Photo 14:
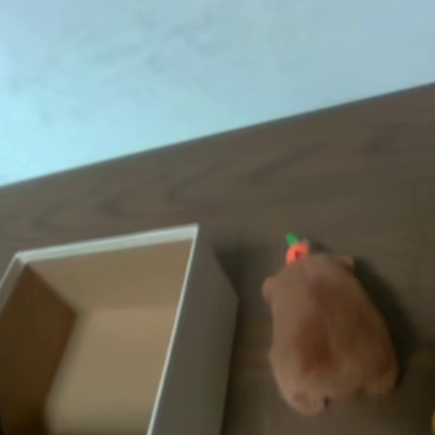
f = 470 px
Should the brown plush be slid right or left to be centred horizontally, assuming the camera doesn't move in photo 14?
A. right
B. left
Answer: B.
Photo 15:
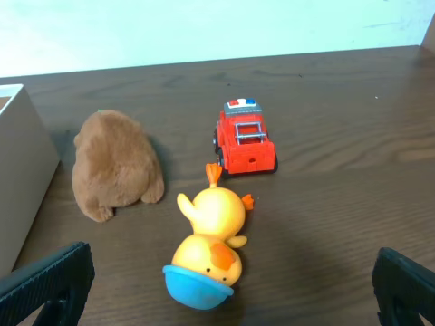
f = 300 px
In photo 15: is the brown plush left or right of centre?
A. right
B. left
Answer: B.
